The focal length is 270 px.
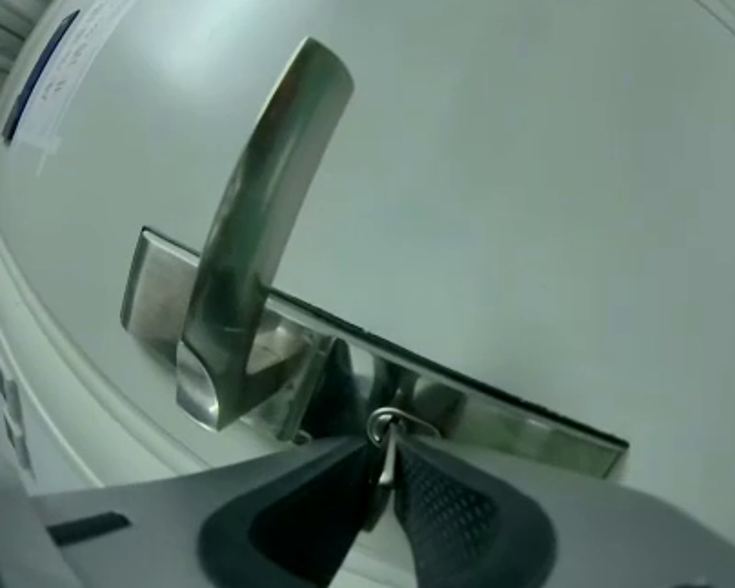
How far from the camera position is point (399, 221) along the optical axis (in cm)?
12.6

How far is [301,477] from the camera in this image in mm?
69

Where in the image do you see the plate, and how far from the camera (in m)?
(530,423), 0.108 m

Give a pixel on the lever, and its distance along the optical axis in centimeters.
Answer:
(257, 232), 7.1 centimeters

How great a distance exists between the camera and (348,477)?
86mm

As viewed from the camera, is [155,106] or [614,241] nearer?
[614,241]

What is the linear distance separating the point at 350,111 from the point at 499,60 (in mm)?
89

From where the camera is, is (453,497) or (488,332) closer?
(453,497)

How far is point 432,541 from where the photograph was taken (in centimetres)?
7.5

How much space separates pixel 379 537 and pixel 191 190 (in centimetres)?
23.9

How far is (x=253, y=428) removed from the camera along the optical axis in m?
0.143

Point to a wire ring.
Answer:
(381, 425)

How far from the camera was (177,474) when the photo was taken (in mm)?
155

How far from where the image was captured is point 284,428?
126 mm

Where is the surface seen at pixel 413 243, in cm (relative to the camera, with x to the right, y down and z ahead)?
(2.1, -2.4, 12.5)

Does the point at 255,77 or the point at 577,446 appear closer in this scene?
the point at 577,446

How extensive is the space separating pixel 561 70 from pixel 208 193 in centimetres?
21.7

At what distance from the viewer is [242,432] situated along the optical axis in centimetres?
14.5

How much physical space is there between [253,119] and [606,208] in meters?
0.200

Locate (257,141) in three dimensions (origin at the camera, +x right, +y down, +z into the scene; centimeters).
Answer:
(-2.9, -4.0, 6.4)
